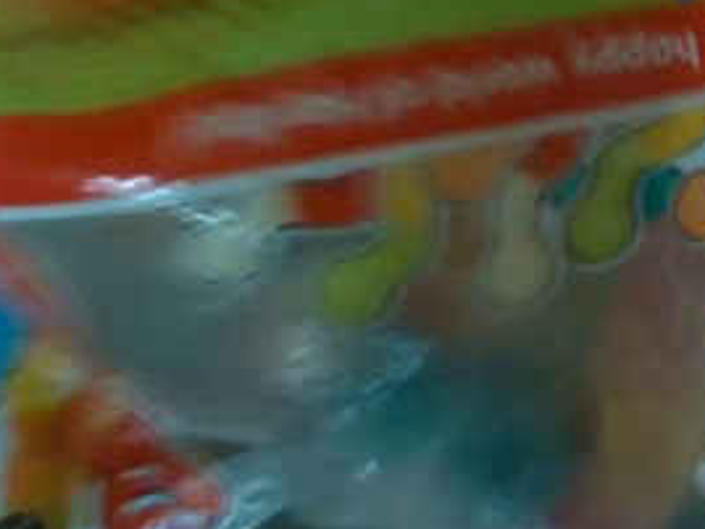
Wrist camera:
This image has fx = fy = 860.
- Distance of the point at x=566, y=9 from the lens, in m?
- Roughly 0.099 meters.
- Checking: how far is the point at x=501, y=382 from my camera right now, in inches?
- Around 4.4 inches.
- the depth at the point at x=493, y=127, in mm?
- Estimated at 104 millimeters.
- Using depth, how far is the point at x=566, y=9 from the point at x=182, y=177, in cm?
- Close to 5.3 centimeters.
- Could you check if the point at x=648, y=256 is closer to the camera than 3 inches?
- no
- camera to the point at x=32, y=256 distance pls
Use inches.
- It's roughly 4.7 inches from the lens.
